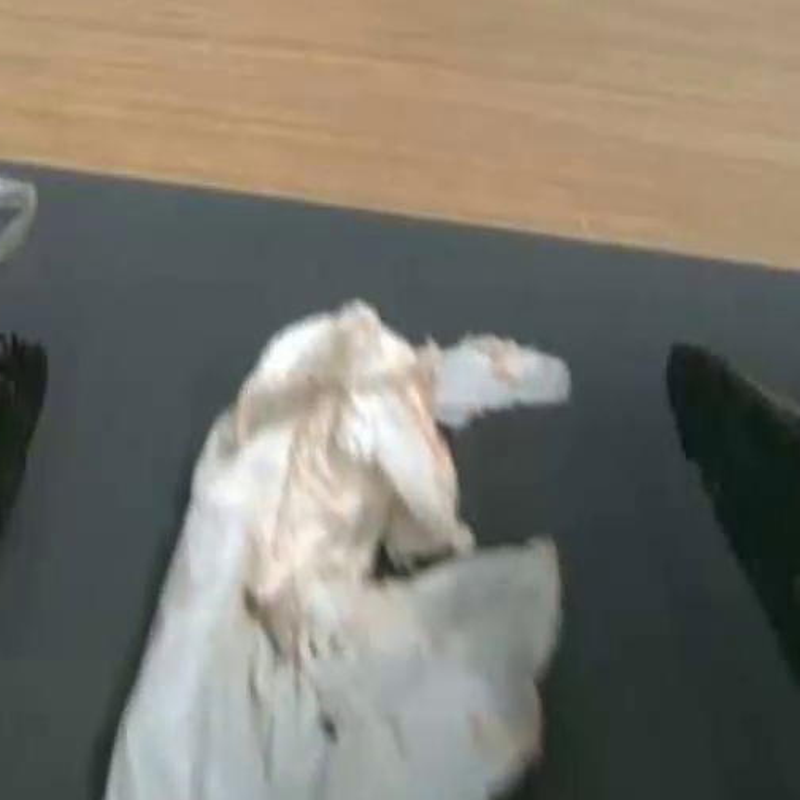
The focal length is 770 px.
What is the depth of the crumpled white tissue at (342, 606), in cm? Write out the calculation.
True size ≈ 7.4 cm
Opposite edges: (169, 572), (555, 649)
Size in pixels = √((555 − 169)² + (649 − 572)²) = 394 px
Distance from the camera = focal length × true size ÷ size in pixels = 770 × 7.4 ÷ 394 = 14.5 cm
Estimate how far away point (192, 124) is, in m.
0.248
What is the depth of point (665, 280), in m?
0.235
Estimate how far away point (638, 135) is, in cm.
28.6
